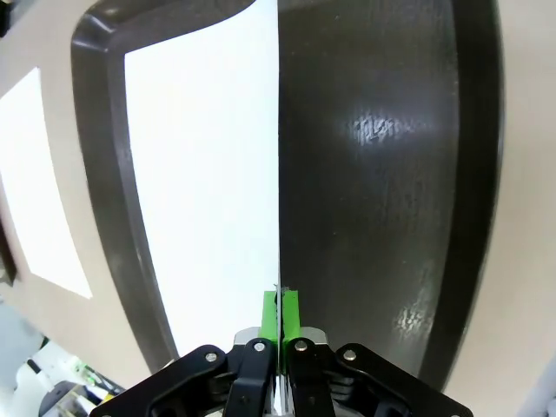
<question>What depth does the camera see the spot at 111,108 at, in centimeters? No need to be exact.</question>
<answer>The spot at 111,108 sits about 22 centimeters away.</answer>
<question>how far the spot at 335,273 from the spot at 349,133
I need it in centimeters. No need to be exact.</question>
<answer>About 9 centimeters.</answer>
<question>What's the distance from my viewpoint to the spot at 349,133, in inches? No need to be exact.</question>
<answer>I'd estimate 6 inches.</answer>
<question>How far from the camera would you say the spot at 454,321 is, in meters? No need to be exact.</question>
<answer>It's about 0.17 meters away.</answer>
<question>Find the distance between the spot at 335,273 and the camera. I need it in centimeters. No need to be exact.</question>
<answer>20 centimeters from the camera.</answer>
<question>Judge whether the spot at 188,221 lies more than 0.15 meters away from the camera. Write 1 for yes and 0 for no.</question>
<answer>1</answer>
